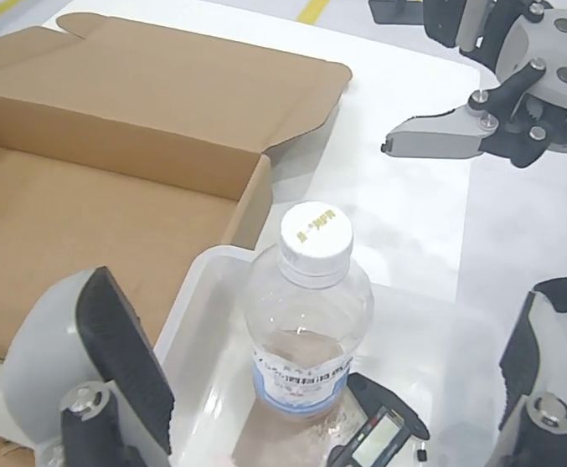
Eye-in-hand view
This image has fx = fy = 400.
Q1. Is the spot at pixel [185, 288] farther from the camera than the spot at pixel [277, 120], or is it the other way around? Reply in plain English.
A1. It would be the spot at pixel [277, 120].

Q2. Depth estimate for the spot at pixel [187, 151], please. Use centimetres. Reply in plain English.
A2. Looks like 37.8 cm.

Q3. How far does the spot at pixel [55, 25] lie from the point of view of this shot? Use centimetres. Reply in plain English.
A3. 56.9 cm or so.

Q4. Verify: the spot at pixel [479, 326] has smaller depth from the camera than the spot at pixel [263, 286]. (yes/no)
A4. No.

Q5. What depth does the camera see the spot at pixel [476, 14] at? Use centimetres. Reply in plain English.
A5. Roughly 23.7 cm from the viewpoint.

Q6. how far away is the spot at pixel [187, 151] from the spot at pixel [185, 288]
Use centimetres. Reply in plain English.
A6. It's about 17.4 cm.

